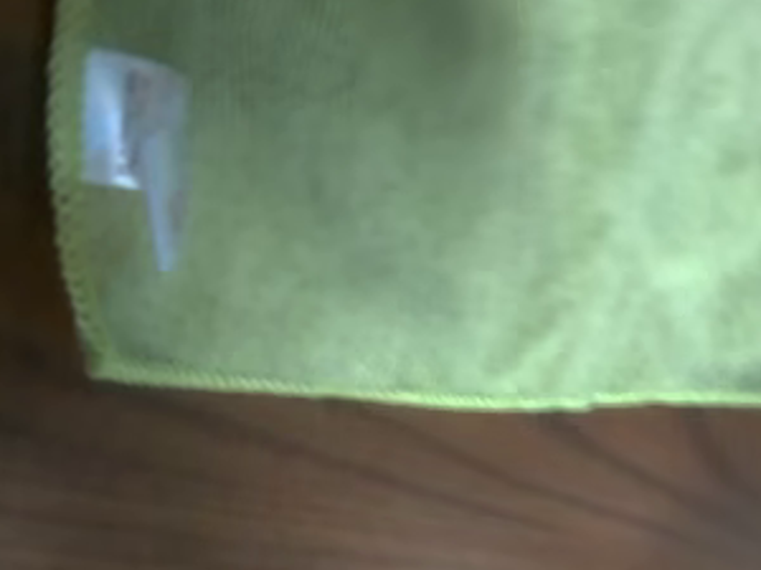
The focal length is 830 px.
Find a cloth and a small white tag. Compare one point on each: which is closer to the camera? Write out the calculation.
Cloth: pixel (584, 165), depth: about 20.0 cm
Small white tag: pixel (138, 95), depth: about 14.0 cm
Compare the depths: 14.0 < 20.0
Closer to the camera: small white tag
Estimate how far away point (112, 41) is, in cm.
13.5
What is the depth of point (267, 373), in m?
0.17
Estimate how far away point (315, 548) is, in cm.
20.0
